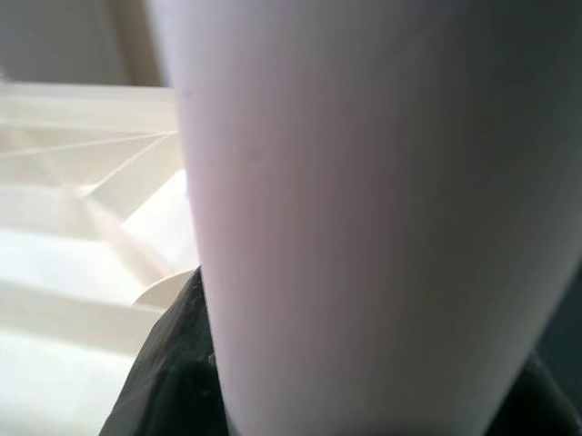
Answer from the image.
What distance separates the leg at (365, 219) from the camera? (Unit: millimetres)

46 mm

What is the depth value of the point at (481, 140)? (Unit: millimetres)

43 mm

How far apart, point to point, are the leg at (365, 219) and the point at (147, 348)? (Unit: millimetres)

45 mm

